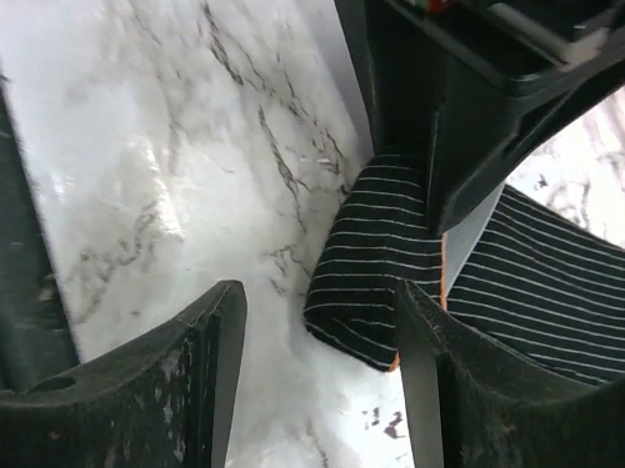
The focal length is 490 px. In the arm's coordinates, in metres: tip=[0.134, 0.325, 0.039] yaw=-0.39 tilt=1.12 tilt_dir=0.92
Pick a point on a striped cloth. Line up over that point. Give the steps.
Striped cloth: at (578, 303)
Spot straight below the gripper: (288, 297)
Error right in the image: about 0.141 m
Error up in the image: about -0.001 m
Image right, in the arm's axes = (cos(yaw), sin(yaw)) = (cos(-0.39), sin(-0.39)) = (0.925, -0.380)
Image up, in the arm's axes = (-sin(yaw), cos(yaw)) = (0.380, 0.925)
Move = error right * image right + error up * image up = 0.141 * (0.925, -0.380) + (-0.001) * (0.380, 0.925) = (0.130, -0.055) m
New position = tip + move = (0.134, 0.325) + (0.130, -0.055) = (0.264, 0.270) m
Length of the move = sqrt(0.130^2 + (-0.055)^2) = 0.141 m
Lined up to begin with (within 0.02 m)? 0.141 >= 0.02, so no
